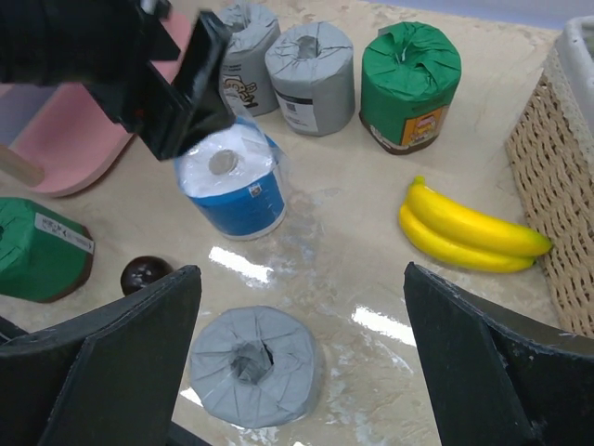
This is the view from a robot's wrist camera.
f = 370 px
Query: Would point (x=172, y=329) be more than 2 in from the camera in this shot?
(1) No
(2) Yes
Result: 2
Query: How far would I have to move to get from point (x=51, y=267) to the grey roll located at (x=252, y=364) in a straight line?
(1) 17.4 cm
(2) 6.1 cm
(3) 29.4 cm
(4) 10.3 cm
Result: 3
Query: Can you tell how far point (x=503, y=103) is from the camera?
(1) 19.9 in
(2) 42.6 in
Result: 1
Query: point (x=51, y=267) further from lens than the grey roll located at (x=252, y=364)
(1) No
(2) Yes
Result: 2
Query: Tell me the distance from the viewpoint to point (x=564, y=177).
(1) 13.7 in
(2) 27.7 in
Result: 1
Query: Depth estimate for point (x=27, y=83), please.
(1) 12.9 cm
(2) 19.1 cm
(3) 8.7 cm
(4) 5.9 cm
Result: 2
